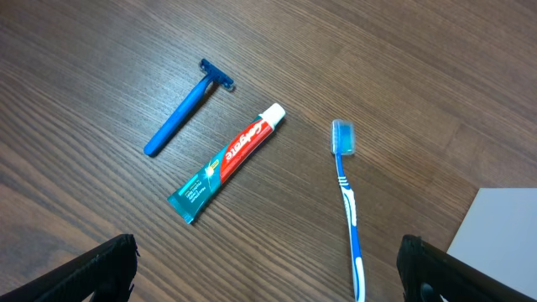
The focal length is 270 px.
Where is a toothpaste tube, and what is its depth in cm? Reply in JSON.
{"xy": [193, 195], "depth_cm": 26.1}
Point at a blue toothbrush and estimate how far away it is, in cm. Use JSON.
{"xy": [341, 126], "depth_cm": 28.5}
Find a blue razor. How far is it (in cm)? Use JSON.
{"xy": [216, 76], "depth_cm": 28.1}
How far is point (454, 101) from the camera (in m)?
0.31
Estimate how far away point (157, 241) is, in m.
0.26
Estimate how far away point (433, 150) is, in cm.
30.3
